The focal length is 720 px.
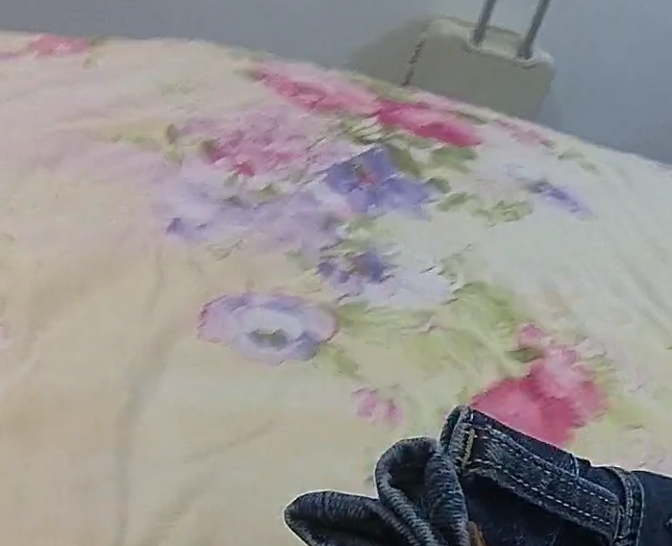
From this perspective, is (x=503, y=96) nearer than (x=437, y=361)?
No

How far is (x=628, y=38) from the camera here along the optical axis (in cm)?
196.6

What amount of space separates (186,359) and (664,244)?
0.53 metres

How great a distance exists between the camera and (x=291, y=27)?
1870 millimetres

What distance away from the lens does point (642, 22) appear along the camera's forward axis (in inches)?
76.45

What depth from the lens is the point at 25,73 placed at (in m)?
0.69

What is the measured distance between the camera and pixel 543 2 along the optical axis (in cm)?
173.9

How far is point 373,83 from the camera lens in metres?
0.91

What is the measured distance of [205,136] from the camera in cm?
64.0

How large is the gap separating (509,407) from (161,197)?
0.30 metres

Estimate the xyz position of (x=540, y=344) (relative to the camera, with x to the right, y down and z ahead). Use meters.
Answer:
(0.138, 0.047, 0.471)

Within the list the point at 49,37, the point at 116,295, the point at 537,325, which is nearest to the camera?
the point at 116,295

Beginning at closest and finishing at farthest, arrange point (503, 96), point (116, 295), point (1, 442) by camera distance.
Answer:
1. point (1, 442)
2. point (116, 295)
3. point (503, 96)

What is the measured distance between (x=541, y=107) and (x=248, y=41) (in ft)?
2.86

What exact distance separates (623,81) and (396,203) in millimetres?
1733

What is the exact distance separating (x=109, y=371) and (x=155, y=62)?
0.50 meters

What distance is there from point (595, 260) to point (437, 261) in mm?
169

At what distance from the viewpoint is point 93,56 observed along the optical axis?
0.76m

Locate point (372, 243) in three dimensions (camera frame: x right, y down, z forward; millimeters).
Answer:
(27, -22, 544)

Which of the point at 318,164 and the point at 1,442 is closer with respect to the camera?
the point at 1,442

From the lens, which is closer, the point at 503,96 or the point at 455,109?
the point at 455,109

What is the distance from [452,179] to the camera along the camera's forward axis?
68.6cm

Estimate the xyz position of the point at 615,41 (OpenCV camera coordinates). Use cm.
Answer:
(79.5, -72.9, 197.1)
